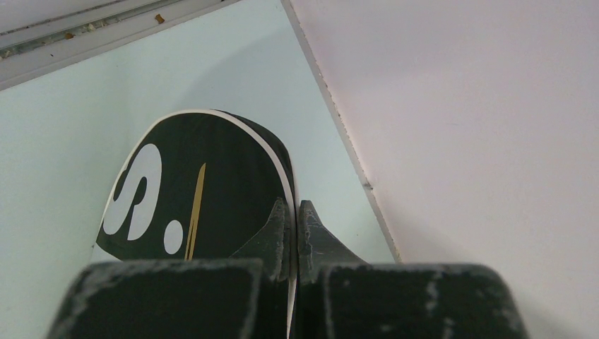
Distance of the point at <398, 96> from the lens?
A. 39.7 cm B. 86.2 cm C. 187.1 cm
A

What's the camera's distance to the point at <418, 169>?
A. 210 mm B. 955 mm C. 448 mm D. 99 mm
C

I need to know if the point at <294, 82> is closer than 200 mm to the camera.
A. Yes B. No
B

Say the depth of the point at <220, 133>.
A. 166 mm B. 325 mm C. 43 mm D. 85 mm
A

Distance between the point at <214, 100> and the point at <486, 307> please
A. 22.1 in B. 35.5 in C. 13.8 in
C

